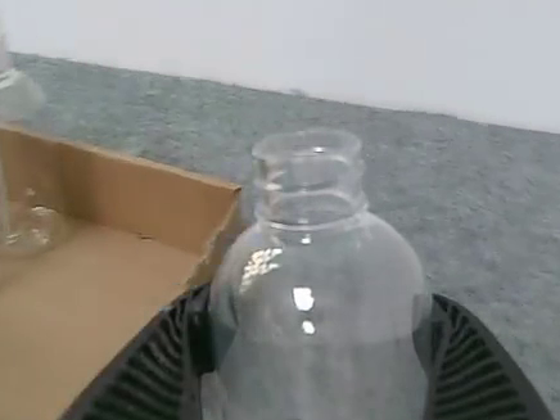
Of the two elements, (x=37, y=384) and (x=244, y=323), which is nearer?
(x=244, y=323)

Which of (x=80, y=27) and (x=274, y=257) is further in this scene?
(x=80, y=27)

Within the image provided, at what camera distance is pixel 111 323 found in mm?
294

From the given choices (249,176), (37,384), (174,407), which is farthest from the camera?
(249,176)

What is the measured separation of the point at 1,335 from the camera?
0.286 metres

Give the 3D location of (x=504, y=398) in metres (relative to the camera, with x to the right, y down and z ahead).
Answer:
(0.035, 0.030, 0.090)

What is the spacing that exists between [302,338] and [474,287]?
0.806 feet

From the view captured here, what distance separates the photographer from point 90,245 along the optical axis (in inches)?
13.12

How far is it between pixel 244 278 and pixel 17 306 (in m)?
0.222

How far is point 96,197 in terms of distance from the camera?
1.096ft

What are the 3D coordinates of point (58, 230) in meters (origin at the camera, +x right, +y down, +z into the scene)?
(-0.122, 0.011, 0.336)

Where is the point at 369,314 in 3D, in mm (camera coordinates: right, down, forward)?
(17, 20, 110)

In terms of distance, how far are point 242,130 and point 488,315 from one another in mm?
224

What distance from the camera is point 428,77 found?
0.479 m

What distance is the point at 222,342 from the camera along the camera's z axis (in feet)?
0.386

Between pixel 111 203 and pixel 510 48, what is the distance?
332 mm

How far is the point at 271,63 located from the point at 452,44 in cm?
15.1

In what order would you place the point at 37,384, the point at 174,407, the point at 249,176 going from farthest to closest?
the point at 249,176 > the point at 37,384 > the point at 174,407

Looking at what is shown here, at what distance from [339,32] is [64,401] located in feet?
1.091

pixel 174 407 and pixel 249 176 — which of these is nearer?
pixel 174 407

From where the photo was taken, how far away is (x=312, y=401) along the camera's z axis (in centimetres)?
11.3

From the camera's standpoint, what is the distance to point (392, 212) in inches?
14.82

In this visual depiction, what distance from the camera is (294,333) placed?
11.0 centimetres
